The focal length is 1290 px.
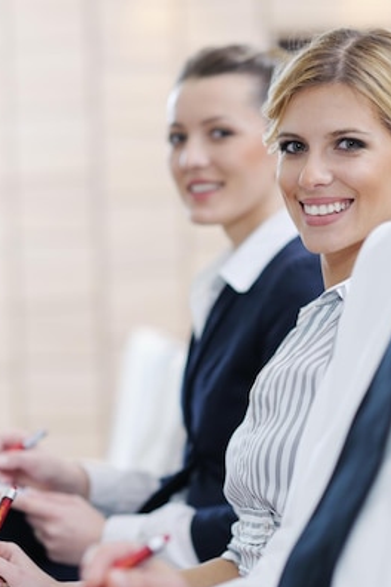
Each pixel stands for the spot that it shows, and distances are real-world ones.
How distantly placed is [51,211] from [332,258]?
405 cm

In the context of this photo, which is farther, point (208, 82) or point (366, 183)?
point (208, 82)

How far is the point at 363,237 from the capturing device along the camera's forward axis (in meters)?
1.75

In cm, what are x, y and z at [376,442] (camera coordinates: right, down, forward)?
(16, 13, 114)

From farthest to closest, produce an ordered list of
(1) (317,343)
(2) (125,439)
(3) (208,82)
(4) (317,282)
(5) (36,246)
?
(5) (36,246) → (2) (125,439) → (3) (208,82) → (4) (317,282) → (1) (317,343)

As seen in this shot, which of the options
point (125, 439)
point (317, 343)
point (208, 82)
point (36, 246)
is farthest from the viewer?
point (36, 246)

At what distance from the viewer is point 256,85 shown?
2.51 m

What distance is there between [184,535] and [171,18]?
4.07 metres

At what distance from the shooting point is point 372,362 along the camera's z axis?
1.25 meters

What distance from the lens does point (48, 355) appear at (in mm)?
5783

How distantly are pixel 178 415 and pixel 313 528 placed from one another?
2146 millimetres

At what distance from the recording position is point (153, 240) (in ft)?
18.9

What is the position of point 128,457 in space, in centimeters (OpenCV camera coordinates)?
(-20, 48, 375)

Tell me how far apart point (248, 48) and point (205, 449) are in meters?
0.86

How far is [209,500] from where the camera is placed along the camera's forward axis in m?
2.11

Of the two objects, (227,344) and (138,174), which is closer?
(227,344)

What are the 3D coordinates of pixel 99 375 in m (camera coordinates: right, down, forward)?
(-0.43, 0.37, 5.79)

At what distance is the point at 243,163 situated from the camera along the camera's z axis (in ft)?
8.17

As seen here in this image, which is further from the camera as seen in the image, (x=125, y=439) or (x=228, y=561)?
(x=125, y=439)

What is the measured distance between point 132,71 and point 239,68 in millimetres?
3301

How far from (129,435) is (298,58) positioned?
2217 millimetres

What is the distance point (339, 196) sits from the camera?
1.76 metres

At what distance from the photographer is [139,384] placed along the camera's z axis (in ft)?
12.8
